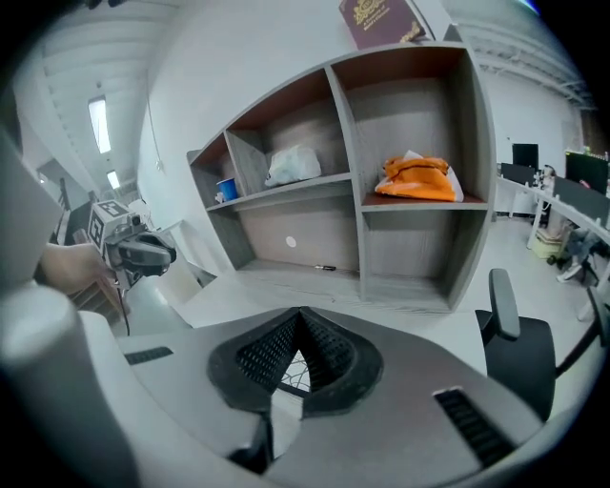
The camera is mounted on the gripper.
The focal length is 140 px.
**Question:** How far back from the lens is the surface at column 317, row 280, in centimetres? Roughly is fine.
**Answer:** 52

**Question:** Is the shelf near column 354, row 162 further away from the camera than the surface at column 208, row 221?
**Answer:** nope

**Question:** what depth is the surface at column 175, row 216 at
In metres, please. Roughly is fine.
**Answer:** 1.31

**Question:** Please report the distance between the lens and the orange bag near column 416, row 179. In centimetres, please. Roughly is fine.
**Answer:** 22

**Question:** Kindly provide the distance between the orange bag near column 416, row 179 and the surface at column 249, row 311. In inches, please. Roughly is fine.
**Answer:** 23

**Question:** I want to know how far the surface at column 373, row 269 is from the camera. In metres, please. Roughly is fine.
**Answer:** 0.46

